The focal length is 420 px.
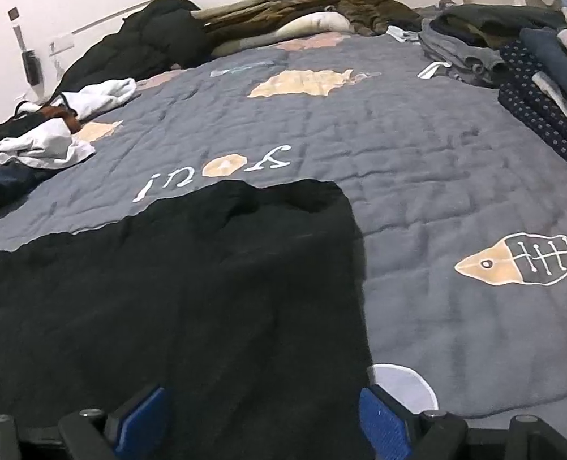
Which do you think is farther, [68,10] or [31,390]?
[68,10]

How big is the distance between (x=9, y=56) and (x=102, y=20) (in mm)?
599

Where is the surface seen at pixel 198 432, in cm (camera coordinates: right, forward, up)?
(-4.4, 19.6, -10.3)

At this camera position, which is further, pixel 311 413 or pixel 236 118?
pixel 236 118

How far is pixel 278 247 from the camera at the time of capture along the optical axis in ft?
1.007

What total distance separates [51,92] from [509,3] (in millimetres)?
2220

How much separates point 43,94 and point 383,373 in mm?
2192

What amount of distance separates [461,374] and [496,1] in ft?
6.419

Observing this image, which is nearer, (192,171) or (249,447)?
(249,447)

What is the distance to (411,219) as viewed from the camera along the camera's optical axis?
33.9cm

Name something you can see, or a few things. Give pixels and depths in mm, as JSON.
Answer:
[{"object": "grey quilted bed", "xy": [467, 184], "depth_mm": 365}]

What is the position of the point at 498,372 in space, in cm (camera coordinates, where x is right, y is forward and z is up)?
(11.9, 19.9, -7.3)

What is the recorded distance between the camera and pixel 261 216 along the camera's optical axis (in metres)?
0.356

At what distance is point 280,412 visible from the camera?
0.199 metres

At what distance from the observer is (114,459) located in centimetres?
6.5

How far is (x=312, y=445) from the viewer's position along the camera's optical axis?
0.181 meters

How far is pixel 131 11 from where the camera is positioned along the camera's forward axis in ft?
5.187

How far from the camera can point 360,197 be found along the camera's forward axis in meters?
0.386
